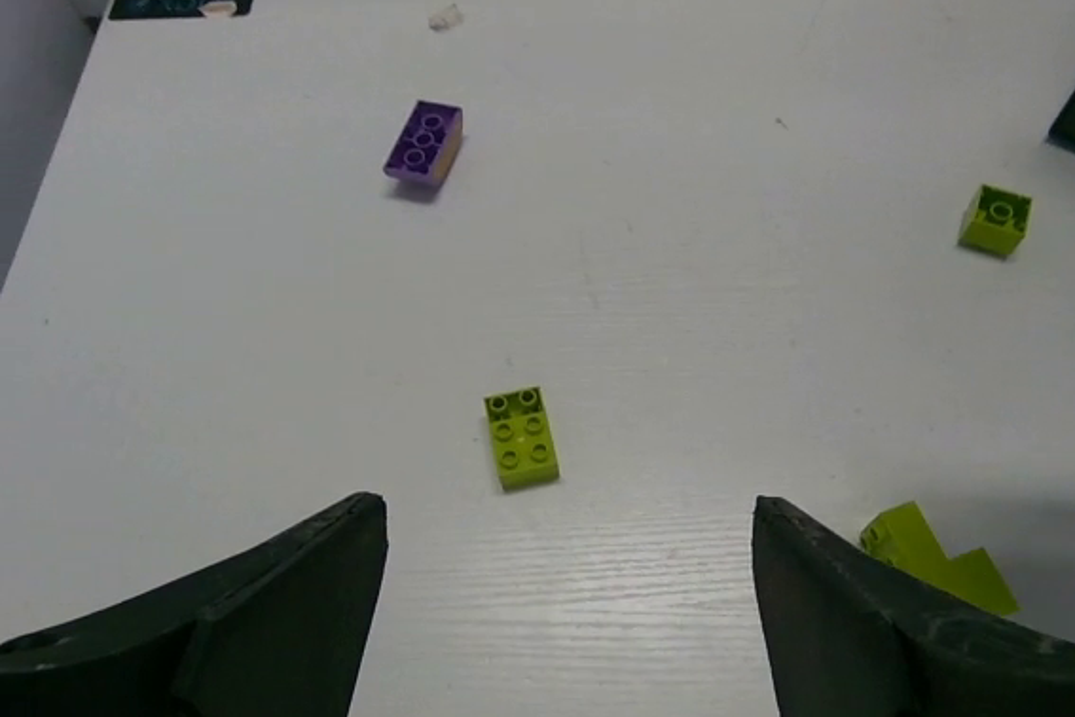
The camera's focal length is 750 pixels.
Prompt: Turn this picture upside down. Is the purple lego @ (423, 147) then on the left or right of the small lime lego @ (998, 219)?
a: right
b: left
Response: a: right

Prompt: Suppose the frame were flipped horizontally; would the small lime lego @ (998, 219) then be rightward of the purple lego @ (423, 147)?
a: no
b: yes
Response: a: no

